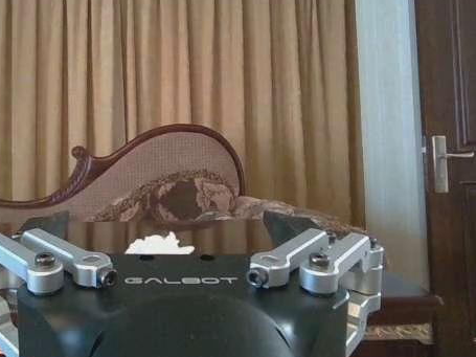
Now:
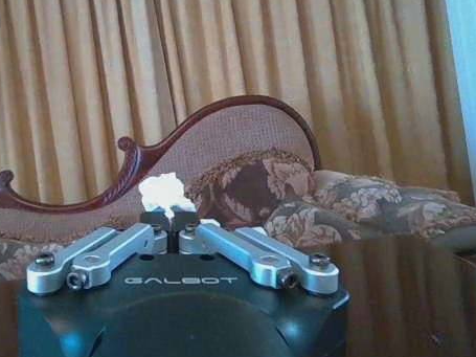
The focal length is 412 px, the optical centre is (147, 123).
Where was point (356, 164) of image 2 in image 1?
[277, 199]
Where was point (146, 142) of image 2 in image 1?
[97, 154]
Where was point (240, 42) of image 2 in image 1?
[191, 79]
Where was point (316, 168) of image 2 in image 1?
[241, 193]
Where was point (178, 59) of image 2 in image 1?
[135, 85]
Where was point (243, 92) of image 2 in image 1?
[188, 121]
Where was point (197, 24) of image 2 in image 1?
[156, 58]
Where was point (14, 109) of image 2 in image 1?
out of view
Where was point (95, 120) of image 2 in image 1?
[53, 130]
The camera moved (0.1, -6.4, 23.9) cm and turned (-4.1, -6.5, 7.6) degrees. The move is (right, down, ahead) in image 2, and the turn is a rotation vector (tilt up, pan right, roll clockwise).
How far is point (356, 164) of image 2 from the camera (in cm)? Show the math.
Match in image 1: (277, 199)
Lens distortion: small
With the camera's turn undone = (277, 199) rotated by (4.1, 6.5, -7.6) degrees = (336, 150)
Parallax in x = 336 − 356 = -20 px
Pixels from centre = 336 − 147 = 189 px
Depth = (focal length × move right − pixels from centre × move ahead) ÷ parallax = (412 × 0.1 − 189 × 23.9) ÷ (-20) = (41.2 − 4517.1) ÷ (-20) = -4475.9 ÷ (-20) = 223.8 cm
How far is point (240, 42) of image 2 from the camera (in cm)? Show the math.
Match in image 1: (191, 79)
Lens distortion: small
With the camera's turn undone = (191, 79) rotated by (4.1, 6.5, -7.6) degrees = (231, 39)
Parallax in x = 231 − 240 = -9 px, too small to triangulate
Depth ≈ 231.5 cm
